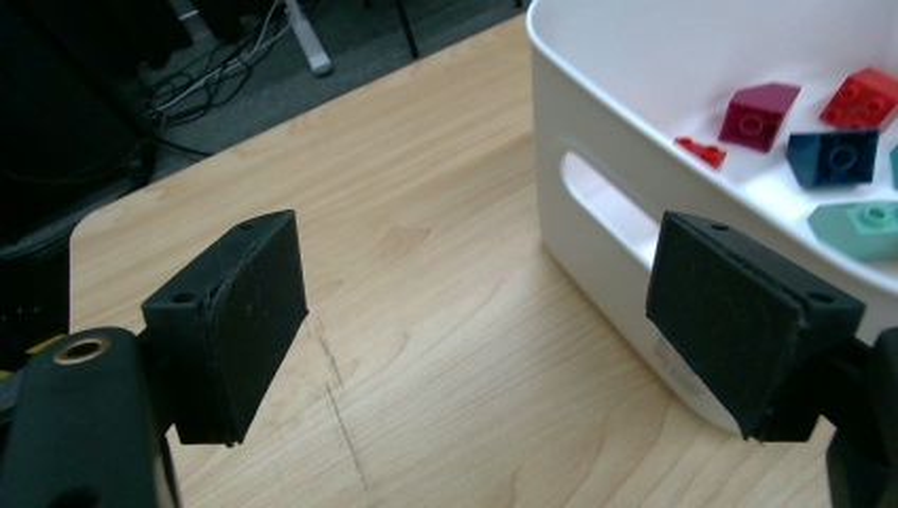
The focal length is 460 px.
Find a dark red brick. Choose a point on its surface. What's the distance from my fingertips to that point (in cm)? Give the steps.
Where the fingertips would meet: pixel (468, 234), depth ≈ 10.8 cm
Dark red brick: pixel (759, 113), depth ≈ 28.2 cm
Ahead = object depth - fingertip depth = 28.2 - 10.8 = 17.4 cm
Right of the fingertips ≈ 18.8 cm
Down from the fingertips ≈ -8.3 cm
Straight-line distance = sqrt(ahead^2 + right^2 + down^2) = sqrt(17.4^2 + 18.8^2 + (-8.3)^2) = 26.9 cm
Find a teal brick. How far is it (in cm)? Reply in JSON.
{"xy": [869, 227], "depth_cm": 23.0}
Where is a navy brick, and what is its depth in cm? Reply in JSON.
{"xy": [841, 157], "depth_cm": 26.7}
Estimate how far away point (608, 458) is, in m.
0.221
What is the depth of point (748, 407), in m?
0.075
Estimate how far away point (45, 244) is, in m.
1.237
